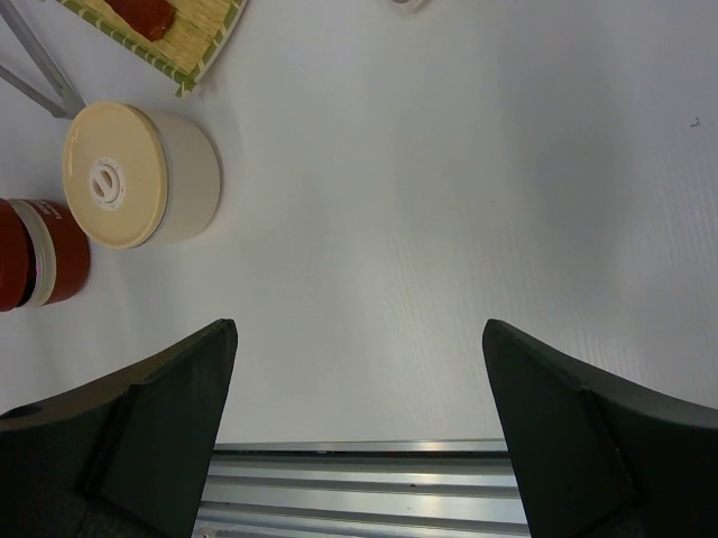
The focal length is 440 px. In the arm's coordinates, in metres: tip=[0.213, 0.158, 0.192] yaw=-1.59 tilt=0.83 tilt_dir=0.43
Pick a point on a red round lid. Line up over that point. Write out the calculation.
Red round lid: pixel (14, 240)
Going straight down, the gripper lands at: (472, 268)
Offset right in the picture ≈ -0.407 m
Offset up in the picture ≈ 0.017 m
Picture right, in the arm's axes = (cos(yaw), sin(yaw)) = (cos(-1.59), sin(-1.59)) = (-0.019, -1.000)
Picture up, in the arm's axes = (-sin(yaw), cos(yaw)) = (1.000, -0.019)
Move = offset right × picture right + offset up × picture up = -0.407 × (-0.019, -1.000) + 0.017 × (1.000, -0.019) = (0.025, 0.407) m
Goal = tip + move = (0.213, 0.158) + (0.025, 0.407) = (0.238, 0.565) m
Distance to move = √(0.025² + 0.407²) = 0.408 m
Already lined up (within 0.02 m)? 0.408 ≥ 0.02, so no
